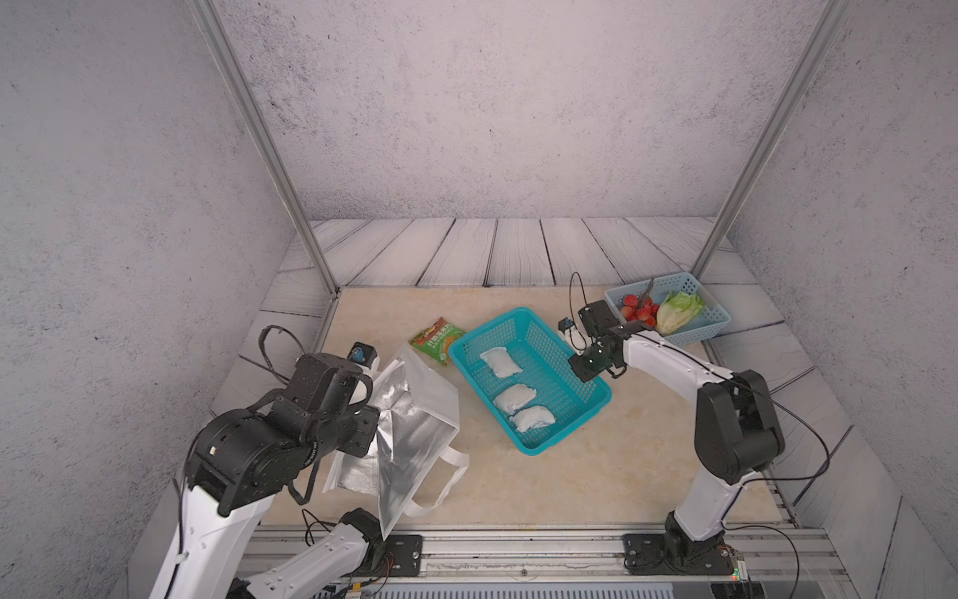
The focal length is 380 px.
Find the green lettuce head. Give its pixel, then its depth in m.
(678, 309), 1.086 m
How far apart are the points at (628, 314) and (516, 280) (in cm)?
37.3
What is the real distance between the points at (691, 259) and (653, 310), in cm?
23.8
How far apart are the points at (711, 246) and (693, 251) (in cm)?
6.2
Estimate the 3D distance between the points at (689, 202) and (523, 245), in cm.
47.3
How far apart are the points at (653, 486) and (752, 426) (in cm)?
40.3
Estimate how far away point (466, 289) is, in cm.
124.2
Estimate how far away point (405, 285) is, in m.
1.274
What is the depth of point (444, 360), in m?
1.015
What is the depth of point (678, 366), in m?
0.572
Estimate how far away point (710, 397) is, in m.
0.483
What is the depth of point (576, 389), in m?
0.957
